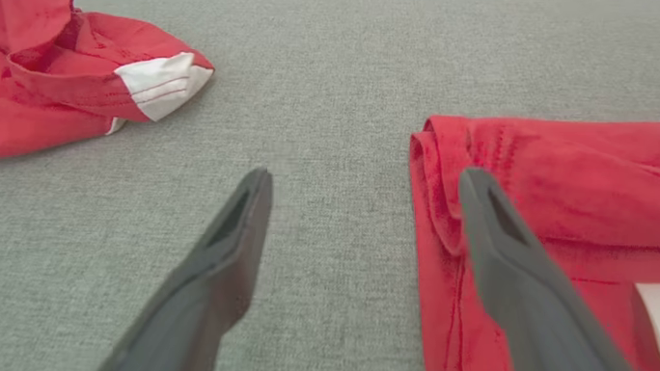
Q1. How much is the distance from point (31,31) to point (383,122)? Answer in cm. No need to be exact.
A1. 19cm

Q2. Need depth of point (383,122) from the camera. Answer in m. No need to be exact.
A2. 0.23m

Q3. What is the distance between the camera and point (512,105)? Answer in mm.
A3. 231mm

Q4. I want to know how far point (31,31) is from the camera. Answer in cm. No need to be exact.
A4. 25cm

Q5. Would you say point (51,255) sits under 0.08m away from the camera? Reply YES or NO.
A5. NO

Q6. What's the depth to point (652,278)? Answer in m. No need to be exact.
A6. 0.15m

